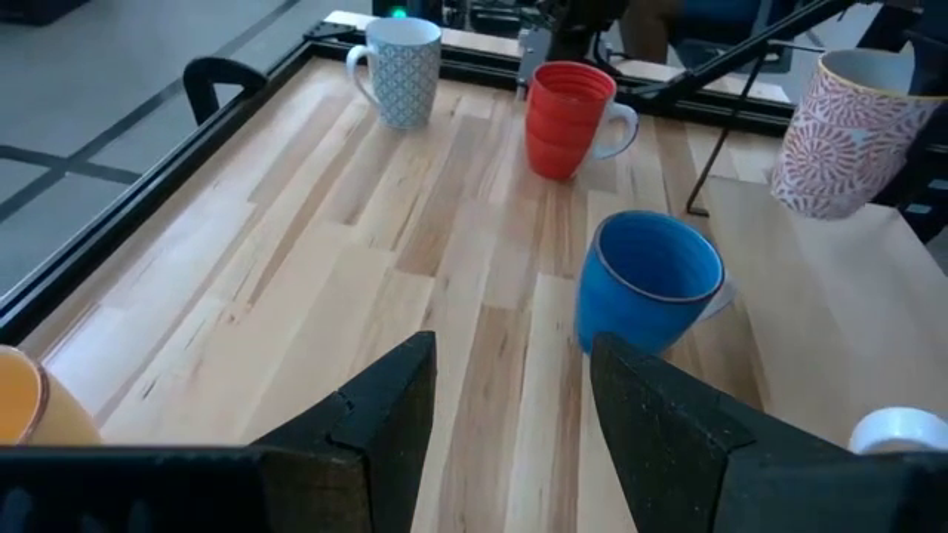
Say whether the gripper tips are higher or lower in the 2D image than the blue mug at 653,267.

lower

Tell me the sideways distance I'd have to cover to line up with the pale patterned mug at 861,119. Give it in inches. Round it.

10 in to the right

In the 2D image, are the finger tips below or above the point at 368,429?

above

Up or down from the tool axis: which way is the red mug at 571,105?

up

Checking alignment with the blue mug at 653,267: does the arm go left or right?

right

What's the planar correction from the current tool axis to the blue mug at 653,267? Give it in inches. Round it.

5 in to the right, then 3 in down

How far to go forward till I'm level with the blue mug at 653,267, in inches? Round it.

10 in

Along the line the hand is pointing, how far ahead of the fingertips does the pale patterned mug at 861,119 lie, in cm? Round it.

24 cm

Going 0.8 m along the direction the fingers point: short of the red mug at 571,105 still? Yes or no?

no

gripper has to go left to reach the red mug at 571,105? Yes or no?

no

